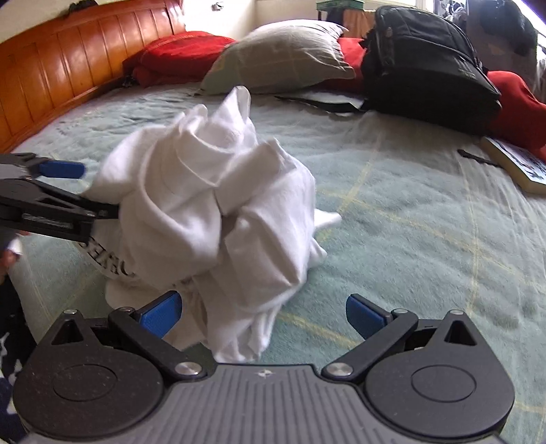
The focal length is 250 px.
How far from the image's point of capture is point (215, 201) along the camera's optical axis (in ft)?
0.479

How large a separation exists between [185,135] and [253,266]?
82 mm

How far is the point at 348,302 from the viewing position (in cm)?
12.8

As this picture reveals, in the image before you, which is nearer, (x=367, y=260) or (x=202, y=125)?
(x=202, y=125)

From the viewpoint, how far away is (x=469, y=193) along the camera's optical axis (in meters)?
0.292

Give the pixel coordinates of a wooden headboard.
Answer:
[67,64]

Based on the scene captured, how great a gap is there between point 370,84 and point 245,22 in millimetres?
2240

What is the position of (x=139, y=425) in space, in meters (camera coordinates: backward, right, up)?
(-0.033, -0.026, -0.039)

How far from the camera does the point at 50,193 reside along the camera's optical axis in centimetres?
12.6

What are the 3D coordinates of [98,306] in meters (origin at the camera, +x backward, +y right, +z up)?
(-0.181, -0.154, -0.073)

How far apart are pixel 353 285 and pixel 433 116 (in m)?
0.505

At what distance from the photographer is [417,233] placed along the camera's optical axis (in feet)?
0.769

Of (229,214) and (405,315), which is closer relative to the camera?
(405,315)

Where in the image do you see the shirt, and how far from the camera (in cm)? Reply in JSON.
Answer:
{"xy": [212, 205], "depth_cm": 14.4}

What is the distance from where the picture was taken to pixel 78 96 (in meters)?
0.878

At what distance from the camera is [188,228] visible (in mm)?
132

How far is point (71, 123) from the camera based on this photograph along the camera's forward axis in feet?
2.182

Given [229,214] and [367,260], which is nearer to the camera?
[229,214]

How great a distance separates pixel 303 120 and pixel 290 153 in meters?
0.152
